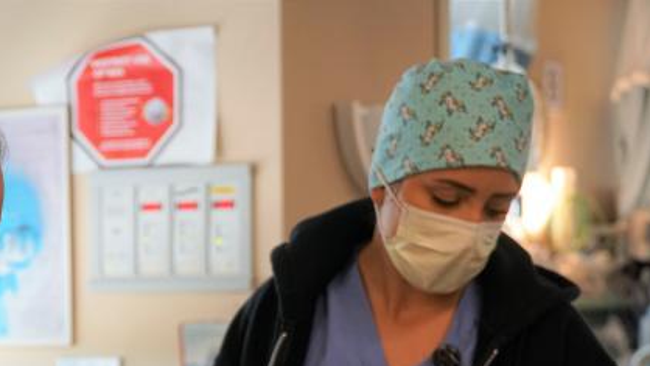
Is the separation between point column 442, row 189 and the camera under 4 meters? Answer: yes
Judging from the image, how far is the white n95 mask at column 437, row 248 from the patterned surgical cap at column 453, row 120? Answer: 0.15 meters
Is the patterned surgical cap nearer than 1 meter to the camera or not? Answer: no
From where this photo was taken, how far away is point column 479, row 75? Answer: 2.24 meters
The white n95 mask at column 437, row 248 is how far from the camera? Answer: 2.20 meters
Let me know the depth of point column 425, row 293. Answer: 2.27 meters
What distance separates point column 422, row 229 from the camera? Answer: 2.22 meters
